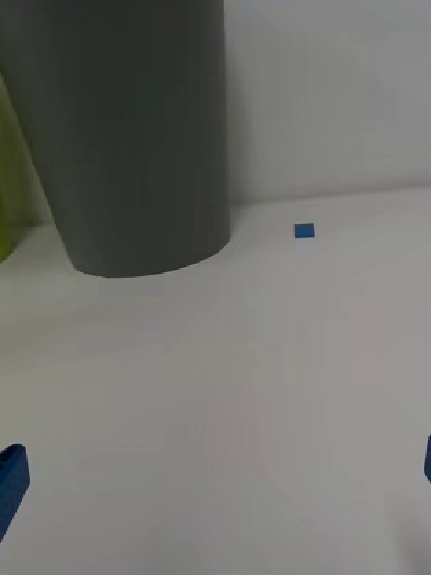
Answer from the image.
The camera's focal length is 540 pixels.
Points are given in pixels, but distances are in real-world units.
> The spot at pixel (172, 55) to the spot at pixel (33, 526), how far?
The distance is about 0.319 m.
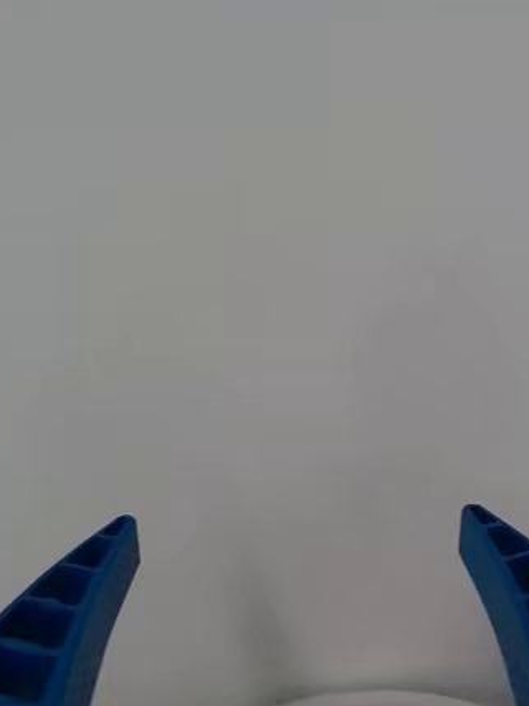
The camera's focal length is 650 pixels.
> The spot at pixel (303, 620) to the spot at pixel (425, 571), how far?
The distance is about 0.043 m.
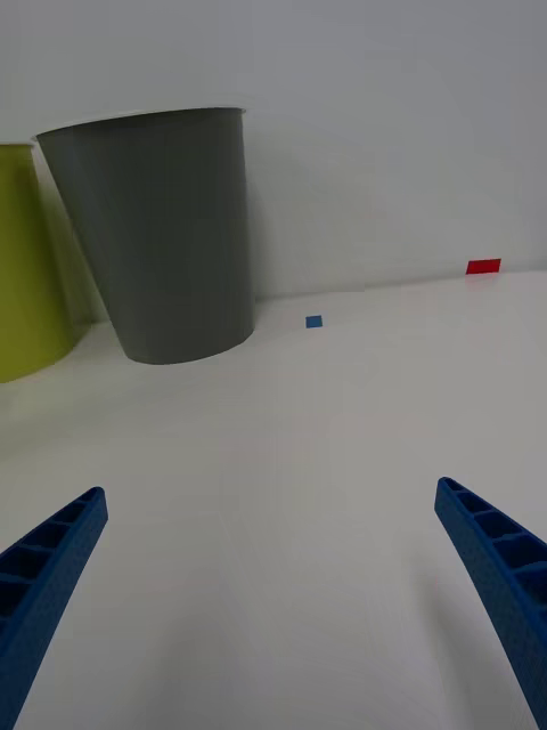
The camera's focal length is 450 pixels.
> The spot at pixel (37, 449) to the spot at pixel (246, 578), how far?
The distance is about 0.220 m.
